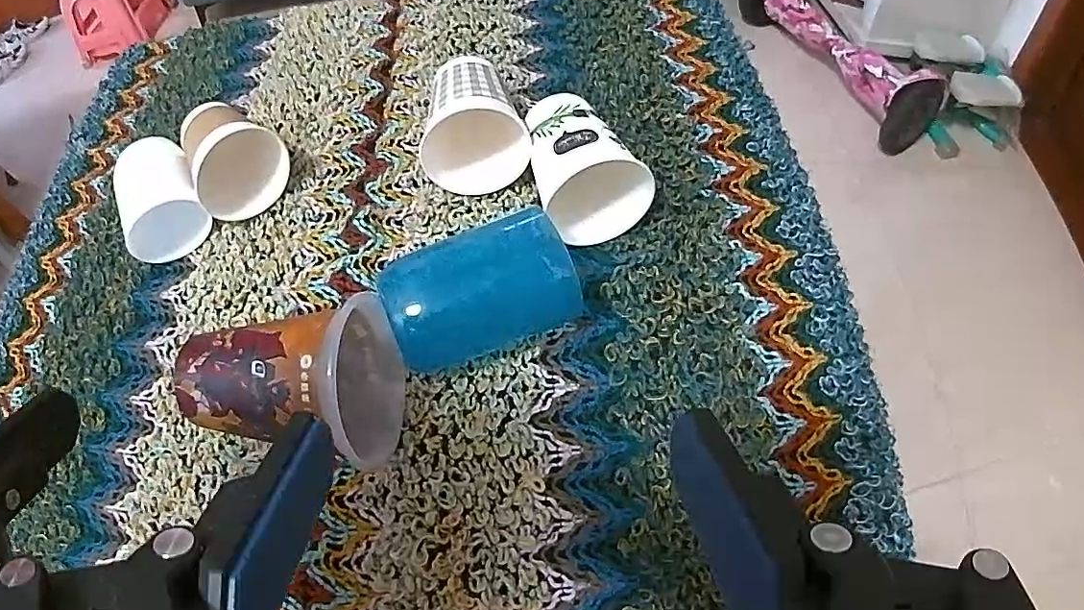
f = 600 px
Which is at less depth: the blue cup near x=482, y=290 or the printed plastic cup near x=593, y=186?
The blue cup is nearer the lens.

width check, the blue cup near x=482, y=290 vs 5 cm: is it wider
Yes

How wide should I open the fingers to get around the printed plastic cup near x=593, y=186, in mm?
The printed plastic cup near x=593, y=186: about 55 mm.

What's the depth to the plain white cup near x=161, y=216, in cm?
The depth is 35.2 cm.

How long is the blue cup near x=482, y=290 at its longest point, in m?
Estimated 0.097 m.

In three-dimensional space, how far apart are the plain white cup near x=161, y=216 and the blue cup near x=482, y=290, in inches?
It's about 9.1 in.

